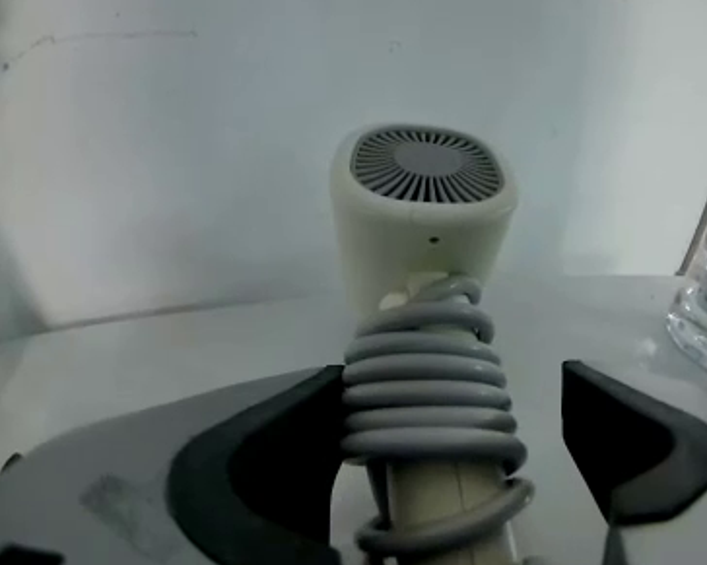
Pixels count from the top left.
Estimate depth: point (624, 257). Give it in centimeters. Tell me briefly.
I'd estimate 40.1 cm.
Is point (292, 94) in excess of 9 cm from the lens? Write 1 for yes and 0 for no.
1
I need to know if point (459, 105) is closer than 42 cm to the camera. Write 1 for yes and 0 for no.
1
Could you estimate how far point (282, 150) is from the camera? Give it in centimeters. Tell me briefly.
Close to 18.3 cm.
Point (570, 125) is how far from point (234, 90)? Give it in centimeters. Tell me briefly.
Estimated: 30.8 cm.
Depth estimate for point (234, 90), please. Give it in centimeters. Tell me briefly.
Estimated at 15.6 cm.
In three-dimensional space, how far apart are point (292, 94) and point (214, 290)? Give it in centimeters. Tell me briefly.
roughly 14.6 cm
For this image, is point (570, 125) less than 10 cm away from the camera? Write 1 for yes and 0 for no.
0
